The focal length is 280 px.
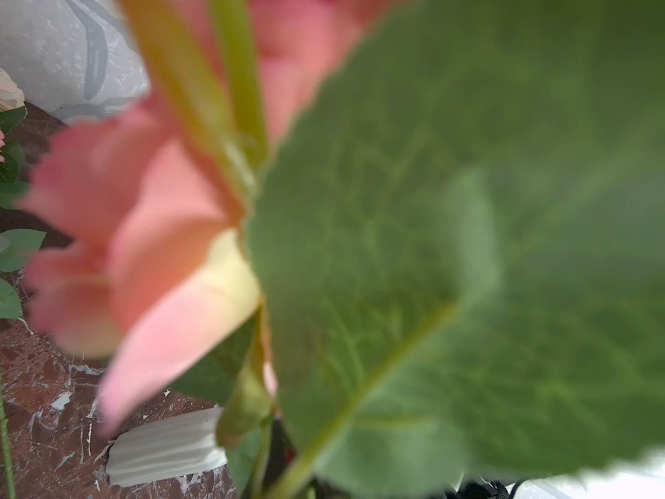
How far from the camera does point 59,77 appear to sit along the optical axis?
0.35 m

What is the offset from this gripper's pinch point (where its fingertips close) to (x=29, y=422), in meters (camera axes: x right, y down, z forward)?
(-0.302, 0.117, 0.162)

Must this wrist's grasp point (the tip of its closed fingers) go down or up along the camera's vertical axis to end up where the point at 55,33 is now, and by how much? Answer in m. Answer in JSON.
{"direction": "up", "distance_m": 0.302}

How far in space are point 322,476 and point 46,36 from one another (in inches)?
20.62

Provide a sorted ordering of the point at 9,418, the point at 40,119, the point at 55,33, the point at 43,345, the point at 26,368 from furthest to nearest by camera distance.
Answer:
the point at 40,119 > the point at 55,33 > the point at 43,345 > the point at 26,368 > the point at 9,418

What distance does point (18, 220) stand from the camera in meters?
0.29

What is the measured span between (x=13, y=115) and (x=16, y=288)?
179 mm

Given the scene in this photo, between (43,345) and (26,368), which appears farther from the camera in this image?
(43,345)

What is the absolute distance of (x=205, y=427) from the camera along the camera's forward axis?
30.5 cm

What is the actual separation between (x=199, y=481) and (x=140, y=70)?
0.62 m

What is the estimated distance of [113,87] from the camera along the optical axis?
1.294 ft

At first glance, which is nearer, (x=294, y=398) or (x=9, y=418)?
(x=294, y=398)

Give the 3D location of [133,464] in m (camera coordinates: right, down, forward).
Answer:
(-0.239, 0.241, 0.311)

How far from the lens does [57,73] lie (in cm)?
34.9

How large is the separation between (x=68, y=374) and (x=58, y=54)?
384 millimetres

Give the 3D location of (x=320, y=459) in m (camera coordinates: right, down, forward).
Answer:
(-0.003, 0.046, 0.065)

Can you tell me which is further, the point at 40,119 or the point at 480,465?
the point at 40,119

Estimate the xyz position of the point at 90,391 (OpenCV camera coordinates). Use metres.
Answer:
(-0.304, 0.166, 0.321)

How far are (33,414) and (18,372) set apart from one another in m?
0.04

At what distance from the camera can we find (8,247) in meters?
0.25

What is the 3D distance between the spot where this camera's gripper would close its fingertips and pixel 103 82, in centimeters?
52.3

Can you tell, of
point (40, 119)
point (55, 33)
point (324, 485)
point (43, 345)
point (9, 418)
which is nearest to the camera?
point (324, 485)

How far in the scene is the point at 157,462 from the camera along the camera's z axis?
0.31m

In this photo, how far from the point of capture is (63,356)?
0.30m

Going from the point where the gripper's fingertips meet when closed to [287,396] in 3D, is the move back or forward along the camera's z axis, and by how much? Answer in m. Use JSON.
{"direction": "back", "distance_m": 0.020}

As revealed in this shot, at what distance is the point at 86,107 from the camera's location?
0.40 meters

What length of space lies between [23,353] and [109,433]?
138 millimetres
